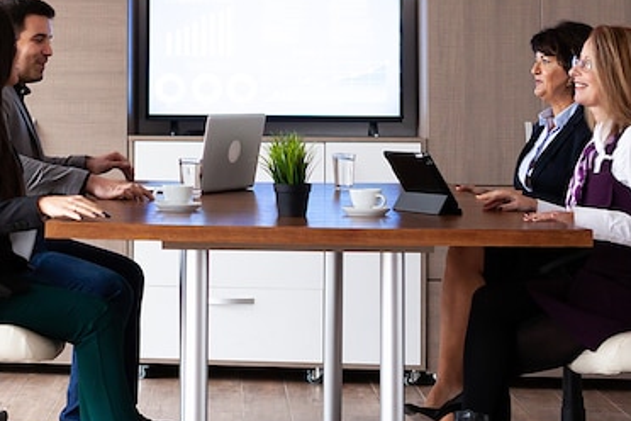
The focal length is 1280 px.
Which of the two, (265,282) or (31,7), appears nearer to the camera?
(31,7)

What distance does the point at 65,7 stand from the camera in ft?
17.2

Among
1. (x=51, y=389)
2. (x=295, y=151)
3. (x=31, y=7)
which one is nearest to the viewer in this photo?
(x=295, y=151)

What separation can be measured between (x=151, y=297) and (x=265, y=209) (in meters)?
2.18

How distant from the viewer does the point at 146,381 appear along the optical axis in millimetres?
5228

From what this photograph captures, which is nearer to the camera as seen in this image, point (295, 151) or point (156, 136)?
point (295, 151)

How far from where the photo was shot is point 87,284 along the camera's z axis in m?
3.83

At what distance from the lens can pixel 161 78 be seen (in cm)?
549

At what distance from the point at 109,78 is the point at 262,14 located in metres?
0.72

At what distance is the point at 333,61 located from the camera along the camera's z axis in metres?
5.49

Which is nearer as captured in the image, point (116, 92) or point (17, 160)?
point (17, 160)

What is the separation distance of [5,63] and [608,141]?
151 centimetres

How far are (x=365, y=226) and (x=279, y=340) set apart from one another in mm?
2542

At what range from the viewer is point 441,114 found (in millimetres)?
5179

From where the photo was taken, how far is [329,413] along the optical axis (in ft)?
13.5

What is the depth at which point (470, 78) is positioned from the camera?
5.18m

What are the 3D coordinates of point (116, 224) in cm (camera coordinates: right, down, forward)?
(-42, 3, 271)

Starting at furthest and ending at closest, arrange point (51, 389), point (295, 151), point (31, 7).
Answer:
1. point (51, 389)
2. point (31, 7)
3. point (295, 151)

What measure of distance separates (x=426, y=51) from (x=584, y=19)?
64 centimetres

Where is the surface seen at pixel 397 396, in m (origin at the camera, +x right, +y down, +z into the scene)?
(0.19, 0.42, 2.91)

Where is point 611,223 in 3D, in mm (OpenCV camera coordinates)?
(672, 29, 2918)

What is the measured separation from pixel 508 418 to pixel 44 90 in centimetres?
281

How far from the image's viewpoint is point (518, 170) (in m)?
4.19
